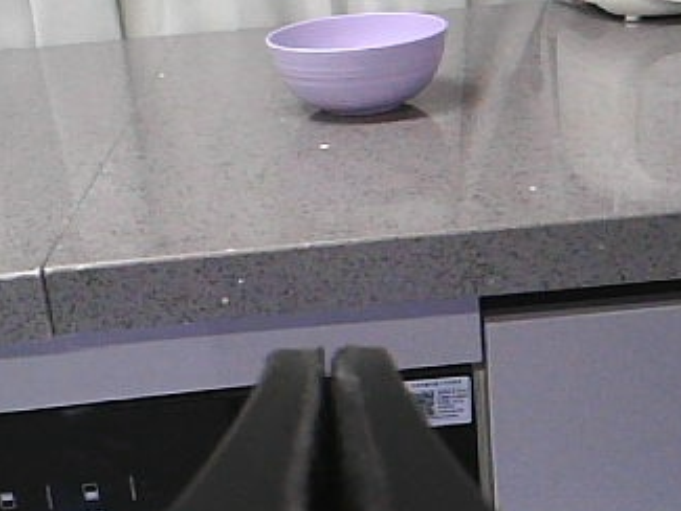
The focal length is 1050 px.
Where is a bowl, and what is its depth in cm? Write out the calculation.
Location: (353, 63)
Opposite edges: (275, 63), (438, 63)
Apparent size = 438 - 275 = 163 px
Actual size ≈ 11.6 cm
Distance from the camera = focal length · actual size / apparent size = 1050 · 11.6 / 163 = 74.7 cm
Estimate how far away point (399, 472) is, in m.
0.090
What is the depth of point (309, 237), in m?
0.554
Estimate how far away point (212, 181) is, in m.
0.659
